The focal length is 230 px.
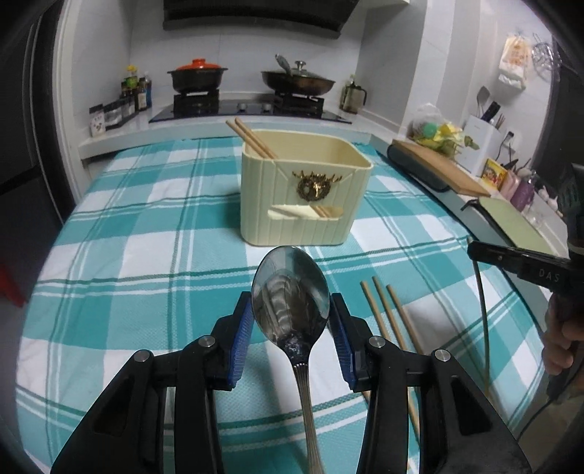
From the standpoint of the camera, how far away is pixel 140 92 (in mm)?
692

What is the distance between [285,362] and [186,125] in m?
0.639

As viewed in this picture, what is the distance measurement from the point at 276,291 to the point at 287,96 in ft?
3.018

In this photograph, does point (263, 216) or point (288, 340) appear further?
point (263, 216)

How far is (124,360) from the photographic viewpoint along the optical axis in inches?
6.01

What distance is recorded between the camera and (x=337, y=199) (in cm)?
26.5

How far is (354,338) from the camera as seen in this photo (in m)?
0.082

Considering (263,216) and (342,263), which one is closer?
(263,216)

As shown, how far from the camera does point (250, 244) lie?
299mm

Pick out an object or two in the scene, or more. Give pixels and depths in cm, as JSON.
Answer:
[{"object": "cream ribbed utensil holder", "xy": [302, 190], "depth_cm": 24.6}, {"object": "spoon", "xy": [289, 302], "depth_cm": 10.9}]

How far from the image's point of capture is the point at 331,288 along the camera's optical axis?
26.2 centimetres

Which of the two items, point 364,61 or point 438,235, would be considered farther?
point 364,61

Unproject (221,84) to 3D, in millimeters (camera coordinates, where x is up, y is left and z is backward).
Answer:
(807, 351, -913)

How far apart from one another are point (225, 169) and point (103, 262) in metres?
0.311

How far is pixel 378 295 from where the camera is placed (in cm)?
26.2

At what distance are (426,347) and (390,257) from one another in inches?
5.88

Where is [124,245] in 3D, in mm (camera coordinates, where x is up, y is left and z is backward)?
(-6, 236, -258)

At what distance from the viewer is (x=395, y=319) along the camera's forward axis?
0.238m
